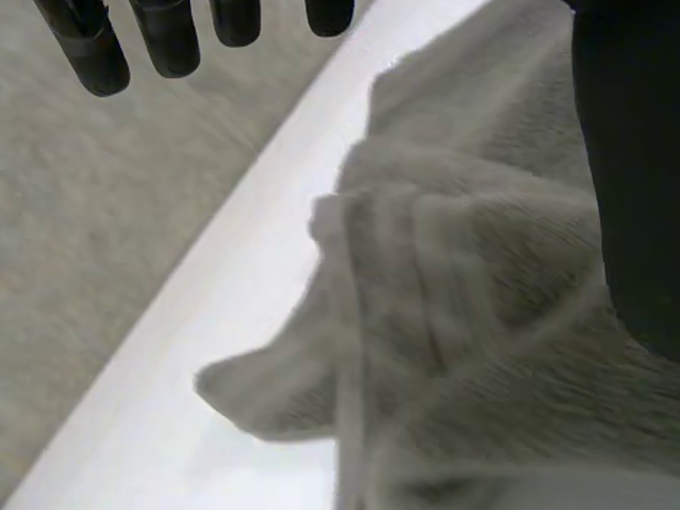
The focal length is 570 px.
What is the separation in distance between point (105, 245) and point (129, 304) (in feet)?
0.262

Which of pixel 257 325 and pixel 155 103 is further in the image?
pixel 155 103

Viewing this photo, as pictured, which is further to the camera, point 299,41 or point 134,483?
point 299,41

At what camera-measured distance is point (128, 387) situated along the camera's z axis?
0.609 metres

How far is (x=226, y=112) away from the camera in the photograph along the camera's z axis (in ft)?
2.385

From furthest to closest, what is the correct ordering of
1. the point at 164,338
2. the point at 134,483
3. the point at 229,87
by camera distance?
the point at 229,87
the point at 164,338
the point at 134,483

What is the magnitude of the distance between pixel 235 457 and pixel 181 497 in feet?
0.186

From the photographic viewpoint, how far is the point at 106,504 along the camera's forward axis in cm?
48.7

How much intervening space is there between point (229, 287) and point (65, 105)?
0.959ft

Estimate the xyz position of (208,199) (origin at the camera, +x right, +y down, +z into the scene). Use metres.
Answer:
(-0.169, -0.072, 0.733)

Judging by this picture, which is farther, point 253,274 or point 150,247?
point 150,247

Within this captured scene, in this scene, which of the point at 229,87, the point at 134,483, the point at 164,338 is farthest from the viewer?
the point at 229,87

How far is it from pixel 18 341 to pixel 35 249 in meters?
0.108

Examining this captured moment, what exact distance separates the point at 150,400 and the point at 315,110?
1.252 ft

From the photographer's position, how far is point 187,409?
486mm

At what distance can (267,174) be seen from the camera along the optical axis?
68.5cm

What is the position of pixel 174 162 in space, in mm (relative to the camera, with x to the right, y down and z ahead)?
(-205, -115, 707)

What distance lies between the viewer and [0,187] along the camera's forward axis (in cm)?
62.5

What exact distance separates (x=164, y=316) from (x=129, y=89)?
0.271 meters

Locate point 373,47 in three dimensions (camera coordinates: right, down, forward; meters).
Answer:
(0.040, -0.250, 0.677)

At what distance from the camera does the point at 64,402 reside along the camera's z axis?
69.0 cm

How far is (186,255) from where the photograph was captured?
2.378 feet

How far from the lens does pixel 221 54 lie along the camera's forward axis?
71.2 cm
